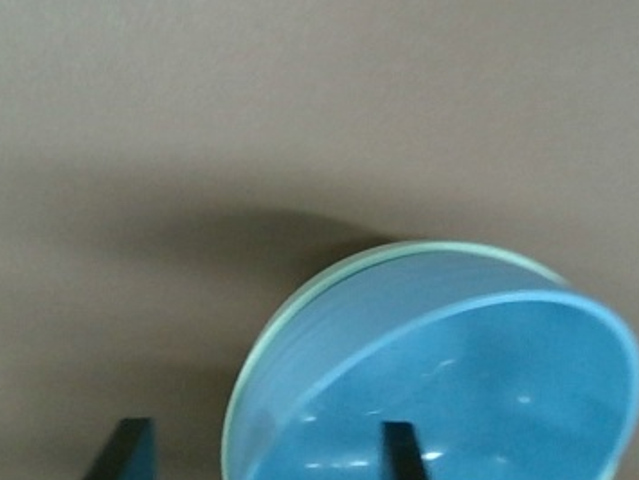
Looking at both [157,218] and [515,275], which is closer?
[515,275]

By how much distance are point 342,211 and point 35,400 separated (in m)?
0.134

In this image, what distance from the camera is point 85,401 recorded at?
26.4cm

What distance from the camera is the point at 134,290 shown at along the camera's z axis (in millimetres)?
257

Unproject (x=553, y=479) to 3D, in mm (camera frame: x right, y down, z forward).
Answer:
(79, 81, 242)

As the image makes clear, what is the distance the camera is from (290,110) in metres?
0.251

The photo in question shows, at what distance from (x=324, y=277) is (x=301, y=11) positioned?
0.312 feet

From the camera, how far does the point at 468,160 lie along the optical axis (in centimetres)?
26.7

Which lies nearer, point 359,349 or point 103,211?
point 359,349

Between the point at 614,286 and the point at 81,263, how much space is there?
8.33 inches

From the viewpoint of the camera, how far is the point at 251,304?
26.6 cm

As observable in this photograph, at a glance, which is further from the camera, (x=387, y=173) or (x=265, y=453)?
(x=387, y=173)

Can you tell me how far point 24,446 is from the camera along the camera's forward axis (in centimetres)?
26.4

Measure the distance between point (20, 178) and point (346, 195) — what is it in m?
0.117

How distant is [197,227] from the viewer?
0.256 meters

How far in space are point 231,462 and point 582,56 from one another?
19.4 centimetres

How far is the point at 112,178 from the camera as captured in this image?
0.809 feet

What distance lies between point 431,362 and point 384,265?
0.236 ft

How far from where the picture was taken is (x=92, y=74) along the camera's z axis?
0.778 feet

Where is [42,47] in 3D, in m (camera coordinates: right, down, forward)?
(-0.095, -0.066, 0.232)

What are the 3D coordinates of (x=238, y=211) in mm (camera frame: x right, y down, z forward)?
(-30, -11, 257)

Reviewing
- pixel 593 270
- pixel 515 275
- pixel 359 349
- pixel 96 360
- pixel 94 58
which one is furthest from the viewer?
pixel 593 270

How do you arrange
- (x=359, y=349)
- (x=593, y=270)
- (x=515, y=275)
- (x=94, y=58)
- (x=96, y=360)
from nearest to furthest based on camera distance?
(x=359, y=349)
(x=515, y=275)
(x=94, y=58)
(x=96, y=360)
(x=593, y=270)
